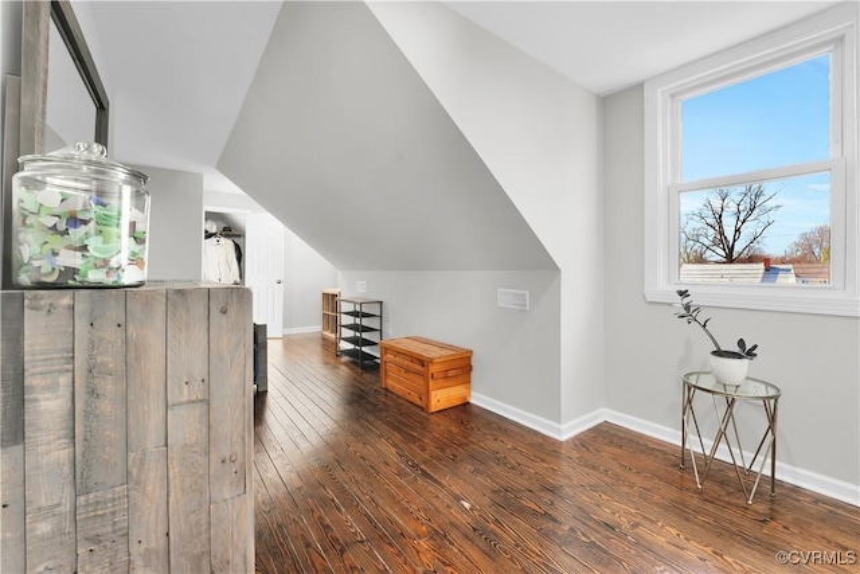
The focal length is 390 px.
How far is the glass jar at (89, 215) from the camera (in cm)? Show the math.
Edge pixels: (81, 141), (81, 288)
Actual span ≈ 29.3 cm
Span in pixels = 288 - 141 = 147 px
Distance = focal length × actual span / span in pixels = 390 × 29.3 / 147 = 77.7 cm
